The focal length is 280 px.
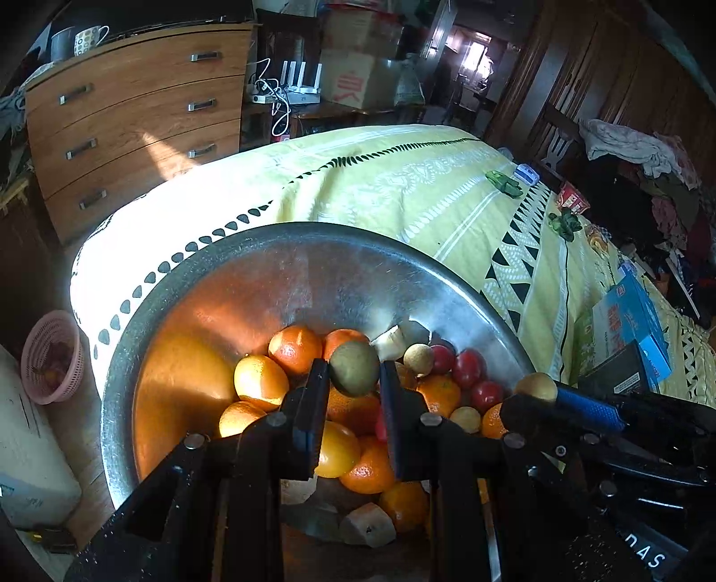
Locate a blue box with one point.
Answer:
[631,313]

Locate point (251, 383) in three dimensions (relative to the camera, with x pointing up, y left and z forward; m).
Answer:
(-0.051, 0.064, 0.152)

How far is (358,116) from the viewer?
3.970ft

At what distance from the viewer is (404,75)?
1.311 metres

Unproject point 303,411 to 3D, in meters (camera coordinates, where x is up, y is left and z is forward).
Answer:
(-0.036, 0.017, 0.081)

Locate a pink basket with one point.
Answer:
[53,358]

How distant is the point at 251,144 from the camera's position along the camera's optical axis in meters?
1.035

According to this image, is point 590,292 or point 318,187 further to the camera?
point 590,292

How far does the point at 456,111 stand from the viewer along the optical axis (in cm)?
354.8

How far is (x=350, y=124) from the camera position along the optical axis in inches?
47.43

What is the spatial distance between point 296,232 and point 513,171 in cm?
98.5

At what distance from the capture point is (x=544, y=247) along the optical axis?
478 millimetres

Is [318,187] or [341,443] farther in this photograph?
[318,187]

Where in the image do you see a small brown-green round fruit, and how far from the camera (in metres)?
(354, 367), 0.109 metres

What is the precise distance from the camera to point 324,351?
0.191m

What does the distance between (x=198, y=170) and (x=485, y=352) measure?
0.427 m

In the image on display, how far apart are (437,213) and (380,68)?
4.087 ft

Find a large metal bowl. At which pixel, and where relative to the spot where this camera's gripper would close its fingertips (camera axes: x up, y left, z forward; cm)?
(313, 250), offset (6.9, 3.2, 6.4)

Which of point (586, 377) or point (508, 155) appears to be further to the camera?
point (508, 155)

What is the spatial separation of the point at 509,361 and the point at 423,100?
1969 millimetres

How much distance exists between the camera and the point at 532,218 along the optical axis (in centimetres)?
59.4
